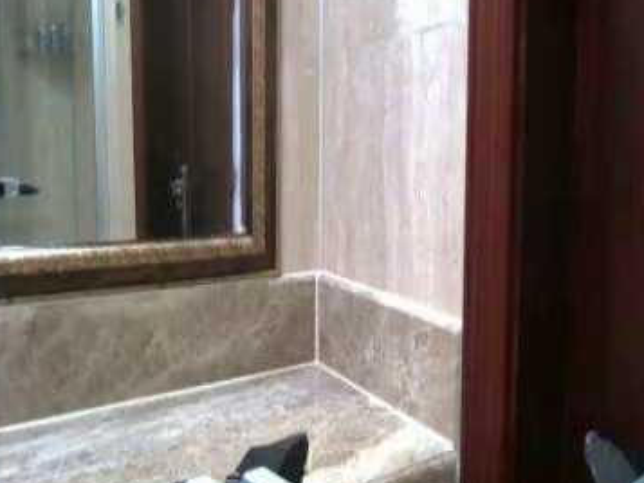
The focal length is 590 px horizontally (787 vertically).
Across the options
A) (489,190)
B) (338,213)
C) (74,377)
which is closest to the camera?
(489,190)

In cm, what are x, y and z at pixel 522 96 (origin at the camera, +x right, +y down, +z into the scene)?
(22.9, -12.5, 64.4)

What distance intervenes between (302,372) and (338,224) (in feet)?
0.629

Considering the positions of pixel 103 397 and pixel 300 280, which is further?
pixel 300 280

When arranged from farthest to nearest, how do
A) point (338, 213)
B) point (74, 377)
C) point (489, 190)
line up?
1. point (338, 213)
2. point (74, 377)
3. point (489, 190)

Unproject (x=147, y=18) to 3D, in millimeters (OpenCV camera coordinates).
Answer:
(-494, -484, 1813)

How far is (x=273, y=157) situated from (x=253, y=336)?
21.7 cm

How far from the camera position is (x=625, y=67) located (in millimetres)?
632

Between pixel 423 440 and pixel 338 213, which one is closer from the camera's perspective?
pixel 423 440

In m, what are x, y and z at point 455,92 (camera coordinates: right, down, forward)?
(0.174, -0.145, 0.746)

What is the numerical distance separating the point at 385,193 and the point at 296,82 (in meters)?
0.236

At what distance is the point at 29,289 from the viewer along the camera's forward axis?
0.818 metres

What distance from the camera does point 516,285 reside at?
2.169 feet

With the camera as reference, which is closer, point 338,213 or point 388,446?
point 388,446

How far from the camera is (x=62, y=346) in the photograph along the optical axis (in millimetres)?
840

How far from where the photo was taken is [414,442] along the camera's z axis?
747 mm

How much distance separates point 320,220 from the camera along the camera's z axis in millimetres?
1025

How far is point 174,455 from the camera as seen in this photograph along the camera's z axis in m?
0.739

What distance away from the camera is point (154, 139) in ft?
6.058

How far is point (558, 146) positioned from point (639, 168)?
0.097 meters

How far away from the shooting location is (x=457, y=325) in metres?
0.732

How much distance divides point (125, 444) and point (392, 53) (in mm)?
530

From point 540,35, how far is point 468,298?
9.75 inches
